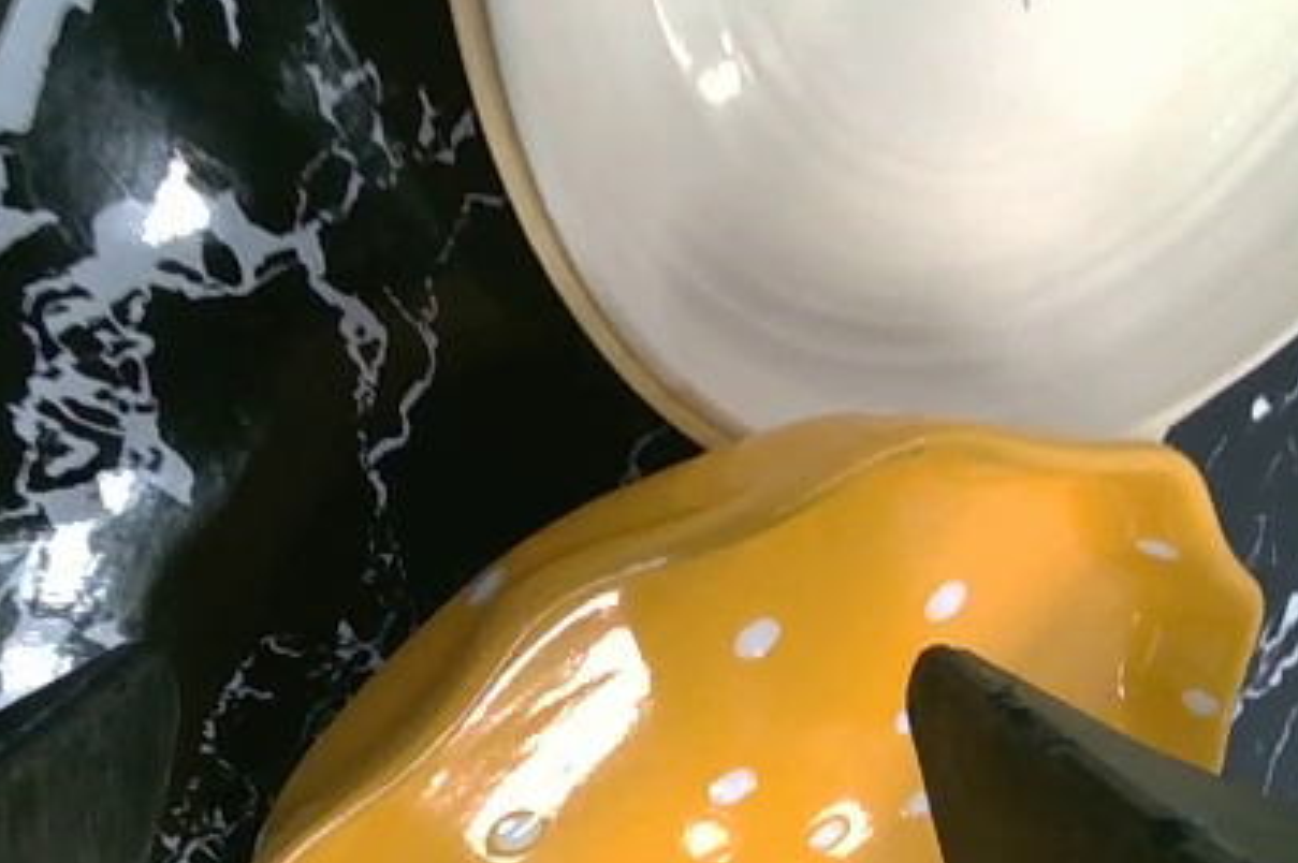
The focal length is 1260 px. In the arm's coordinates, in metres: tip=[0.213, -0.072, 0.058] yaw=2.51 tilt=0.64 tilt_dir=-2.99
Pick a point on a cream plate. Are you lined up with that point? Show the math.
Cream plate: at (990, 75)
Spot straight below the gripper: (527, 650)
Offset right in the picture ≈ 0.093 m
Offset up in the picture ≈ 0.062 m
Picture right, in the arm's axes = (cos(yaw), sin(yaw)) = (cos(2.51), sin(2.51)) = (-0.807, 0.590)
Picture up, in the arm's axes = (-sin(yaw), cos(yaw)) = (-0.590, -0.807)
Move = offset right × picture right + offset up × picture up = 0.093 × (-0.807, 0.590) + 0.062 × (-0.590, -0.807) = (-0.112, 0.005) m
Goal = tip + move = (0.213, -0.072) + (-0.112, 0.005) = (0.101, -0.067) m
Length of the move = √((-0.112)² + 0.005²) = 0.112 m
Lined up (within 0.02 m)? 0.112 ≥ 0.02, so no
